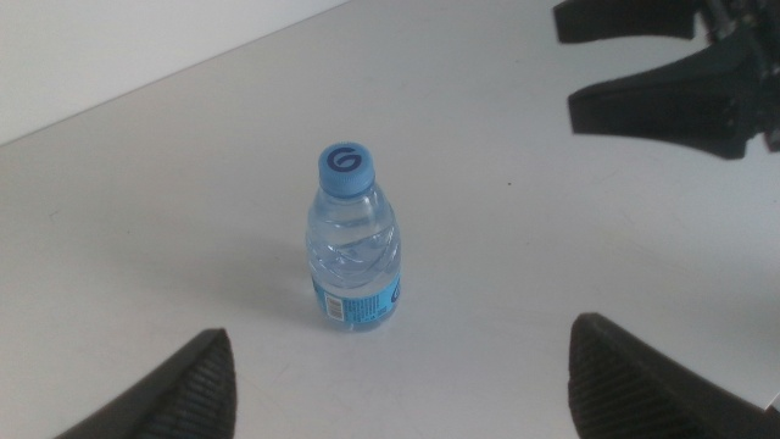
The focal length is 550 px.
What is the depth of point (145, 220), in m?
0.490
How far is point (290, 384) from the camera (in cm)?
39.7
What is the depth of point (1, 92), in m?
0.519
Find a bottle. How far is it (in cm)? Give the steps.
Position in the image: (354, 244)
Edges: (306, 234), (399, 234)
Span in pixels = 399 - 306 = 93 px
True span: about 6.2 cm
Depth = focal length * true span / span in pixels = 550 * 6.2 / 93 = 36.7 cm
